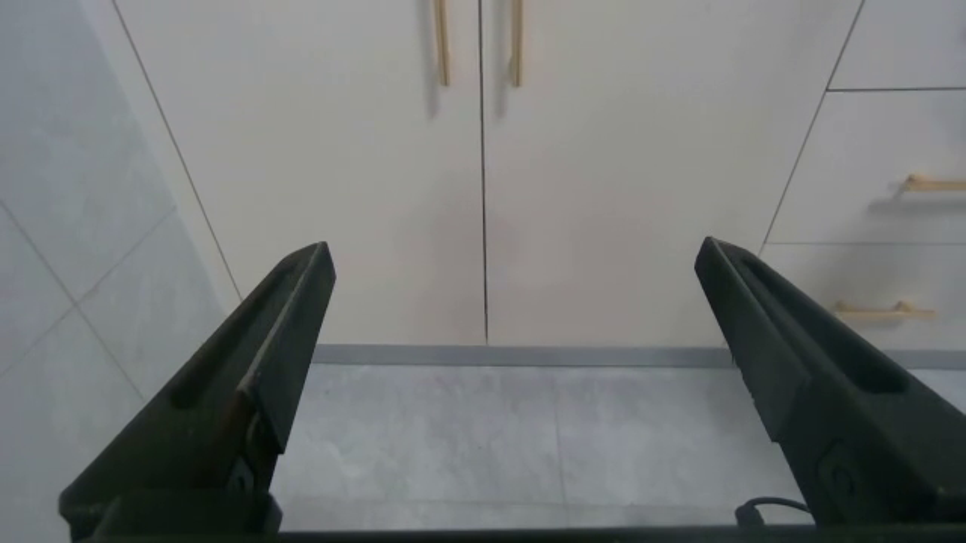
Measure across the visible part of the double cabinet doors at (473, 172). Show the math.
Actual size ≈ 82.1 cm
Edge pixels: (189, 172), (790, 172)
Apparent size = 790 - 189 = 601 px
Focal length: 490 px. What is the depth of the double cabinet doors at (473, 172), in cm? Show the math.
Depth = focal length * actual size / apparent size = 490 * 82.1 / 601 = 66.9 cm
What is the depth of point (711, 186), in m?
0.666
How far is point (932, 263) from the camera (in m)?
0.740
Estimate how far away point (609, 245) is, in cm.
73.5
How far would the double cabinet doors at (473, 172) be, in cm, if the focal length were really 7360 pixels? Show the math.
Depth = focal length * actual size / apparent size = 7360 * 82.1 / 601 = 1005.4 cm
